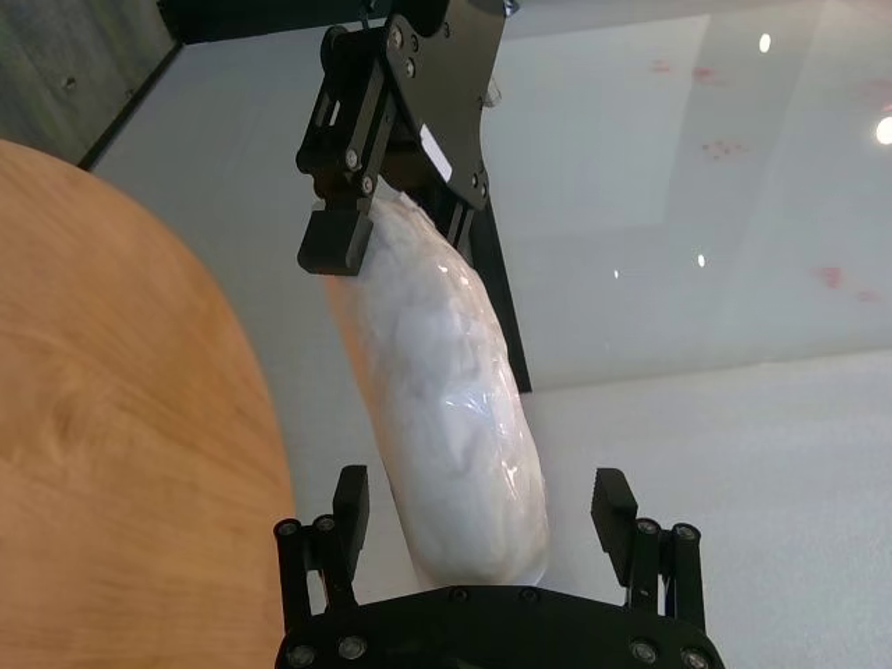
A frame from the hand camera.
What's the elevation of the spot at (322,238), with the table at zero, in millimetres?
It's 175 millimetres up.
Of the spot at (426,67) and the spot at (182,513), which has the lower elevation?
The spot at (182,513) is lower.
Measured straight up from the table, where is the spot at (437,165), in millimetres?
It's 210 millimetres up.
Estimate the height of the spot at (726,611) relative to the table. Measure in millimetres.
Its height is 439 millimetres.
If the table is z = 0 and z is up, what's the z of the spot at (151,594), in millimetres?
It's 0 millimetres up.
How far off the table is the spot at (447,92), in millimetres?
It's 217 millimetres up.
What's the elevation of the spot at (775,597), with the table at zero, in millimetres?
Its height is 492 millimetres.
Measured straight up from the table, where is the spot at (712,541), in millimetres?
It's 453 millimetres up.
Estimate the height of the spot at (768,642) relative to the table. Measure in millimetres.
Its height is 466 millimetres.
